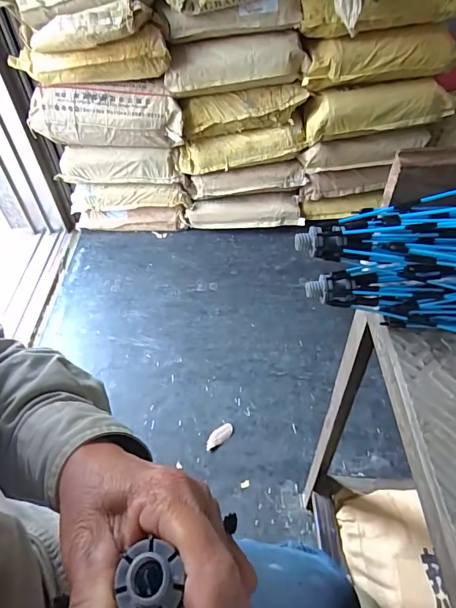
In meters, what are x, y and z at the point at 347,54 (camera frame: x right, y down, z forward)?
(0.330, -0.693, 1.084)

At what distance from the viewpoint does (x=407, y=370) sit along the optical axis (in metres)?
0.324

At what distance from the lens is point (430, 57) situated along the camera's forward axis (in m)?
1.099

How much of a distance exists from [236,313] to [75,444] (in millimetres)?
1071

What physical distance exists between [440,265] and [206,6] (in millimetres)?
1009

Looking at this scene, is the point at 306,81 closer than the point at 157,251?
Yes

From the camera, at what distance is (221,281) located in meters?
1.362

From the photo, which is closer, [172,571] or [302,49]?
[172,571]

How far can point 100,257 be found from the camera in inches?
56.86

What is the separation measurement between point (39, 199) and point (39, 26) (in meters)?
0.587

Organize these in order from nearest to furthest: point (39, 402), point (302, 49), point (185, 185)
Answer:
point (39, 402) → point (302, 49) → point (185, 185)

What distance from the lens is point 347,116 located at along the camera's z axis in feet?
3.933

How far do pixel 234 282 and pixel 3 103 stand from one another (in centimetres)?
90.1

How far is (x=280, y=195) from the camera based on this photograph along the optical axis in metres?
1.397

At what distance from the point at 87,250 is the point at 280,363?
807 mm

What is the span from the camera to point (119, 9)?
0.939 m

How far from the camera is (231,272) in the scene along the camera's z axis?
1384mm

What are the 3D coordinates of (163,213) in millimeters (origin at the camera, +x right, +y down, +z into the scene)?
(-234, -333, 1446)

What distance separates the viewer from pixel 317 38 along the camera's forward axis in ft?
3.584

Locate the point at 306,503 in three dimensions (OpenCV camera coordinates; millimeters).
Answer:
(169, 432, 975)

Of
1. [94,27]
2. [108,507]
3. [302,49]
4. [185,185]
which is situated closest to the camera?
[108,507]

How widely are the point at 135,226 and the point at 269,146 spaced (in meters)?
0.573

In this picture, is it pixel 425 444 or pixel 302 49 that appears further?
pixel 302 49
